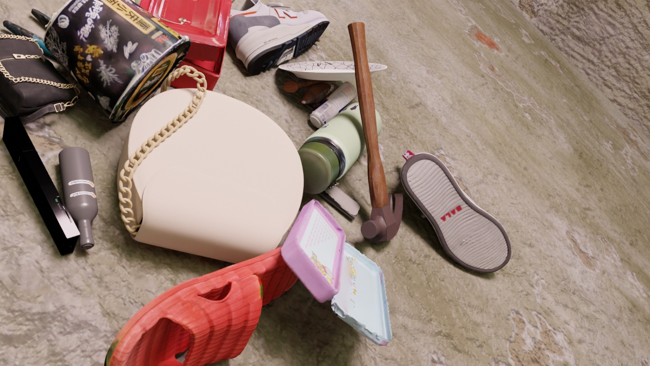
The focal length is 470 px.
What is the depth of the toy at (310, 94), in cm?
81.5
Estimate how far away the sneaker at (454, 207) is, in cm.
80.9
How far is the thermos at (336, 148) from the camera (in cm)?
71.8
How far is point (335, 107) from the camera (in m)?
0.784
